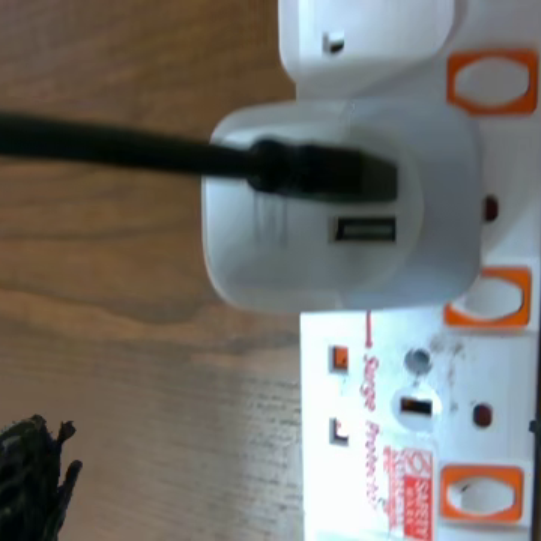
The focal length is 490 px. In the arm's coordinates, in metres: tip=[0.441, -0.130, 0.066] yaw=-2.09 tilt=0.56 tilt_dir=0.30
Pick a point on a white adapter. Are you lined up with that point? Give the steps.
White adapter: pixel (305, 256)
Spot straight below the gripper: (356, 380)
Offset right in the image: about -0.001 m
Offset up in the image: about 0.036 m
Image right, in the arm's axes = (cos(yaw), sin(yaw)) = (cos(-2.09), sin(-2.09)) = (-0.496, -0.868)
Image up, in the arm's axes = (-sin(yaw), cos(yaw)) = (0.868, -0.496)
Move = offset right * image right + offset up * image up = -0.001 * (-0.496, -0.868) + 0.036 * (0.868, -0.496) = (0.032, -0.017) m
New position = tip + move = (0.441, -0.130) + (0.032, -0.017) = (0.473, -0.147) m
Distance to move = sqrt(0.032^2 + (-0.017)^2) = 0.036 m
Lined up (within 0.02 m)? 0.036 >= 0.02, so no
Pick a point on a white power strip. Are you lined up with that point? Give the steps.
White power strip: pixel (418, 374)
Spot straight below the gripper: (356, 380)
Offset right in the image: about 0.018 m
Offset up in the image: about 0.003 m
Image right, in the arm's axes = (cos(yaw), sin(yaw)) = (cos(-2.09), sin(-2.09)) = (-0.496, -0.868)
Image up, in the arm's axes = (-sin(yaw), cos(yaw)) = (0.868, -0.496)
Move = offset right * image right + offset up * image up = 0.018 * (-0.496, -0.868) + 0.003 * (0.868, -0.496) = (-0.006, -0.017) m
New position = tip + move = (0.441, -0.130) + (-0.006, -0.017) = (0.435, -0.147) m
Distance to move = sqrt((-0.006)^2 + (-0.017)^2) = 0.018 m
Lined up (within 0.02 m)? 0.018 < 0.02, so yes
